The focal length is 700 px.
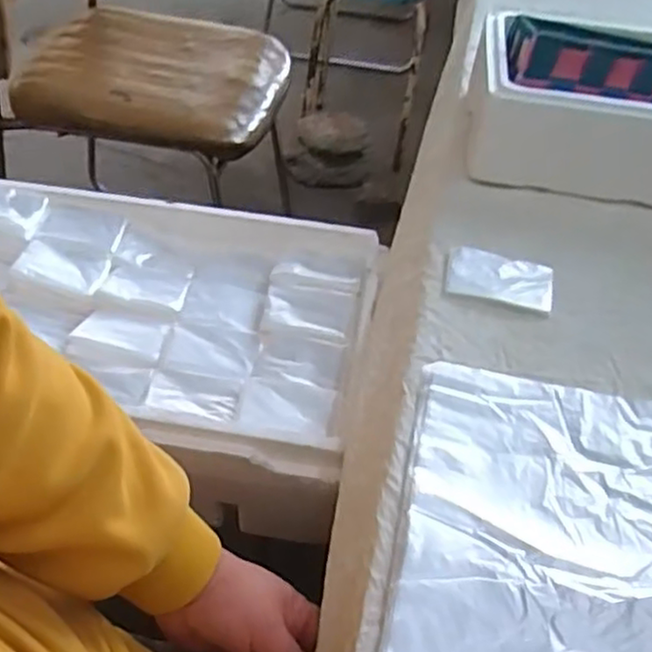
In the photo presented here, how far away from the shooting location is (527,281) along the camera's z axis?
62.6cm

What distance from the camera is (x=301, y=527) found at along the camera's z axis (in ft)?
1.99

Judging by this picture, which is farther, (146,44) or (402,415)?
(146,44)

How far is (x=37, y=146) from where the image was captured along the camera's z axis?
181.7 centimetres

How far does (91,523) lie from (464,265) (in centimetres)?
39.6

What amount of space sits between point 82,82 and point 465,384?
3.286 ft

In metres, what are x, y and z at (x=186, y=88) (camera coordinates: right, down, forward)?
(-0.242, -0.375, 1.269)

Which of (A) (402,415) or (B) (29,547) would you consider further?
(A) (402,415)

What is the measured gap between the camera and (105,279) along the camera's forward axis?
2.352 ft

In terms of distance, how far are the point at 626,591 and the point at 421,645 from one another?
131mm

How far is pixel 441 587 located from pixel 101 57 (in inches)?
47.56

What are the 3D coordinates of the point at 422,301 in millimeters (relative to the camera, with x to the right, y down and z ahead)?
(76, -12, 597)

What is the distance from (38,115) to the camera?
121.8 centimetres

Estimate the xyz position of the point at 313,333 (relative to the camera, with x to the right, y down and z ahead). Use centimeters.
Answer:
(-1.5, 1.4, 67.9)

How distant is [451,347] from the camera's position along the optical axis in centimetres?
55.5

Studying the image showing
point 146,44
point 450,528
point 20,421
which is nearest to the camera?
point 20,421

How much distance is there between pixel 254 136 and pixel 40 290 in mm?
635

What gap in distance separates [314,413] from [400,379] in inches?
3.96

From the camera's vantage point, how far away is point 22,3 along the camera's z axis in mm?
1353

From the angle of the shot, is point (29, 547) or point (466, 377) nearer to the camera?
point (29, 547)

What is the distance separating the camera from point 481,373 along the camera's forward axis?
532 mm

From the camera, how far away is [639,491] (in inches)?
18.28

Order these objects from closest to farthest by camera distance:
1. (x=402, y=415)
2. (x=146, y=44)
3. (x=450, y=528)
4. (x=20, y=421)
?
(x=20, y=421)
(x=450, y=528)
(x=402, y=415)
(x=146, y=44)
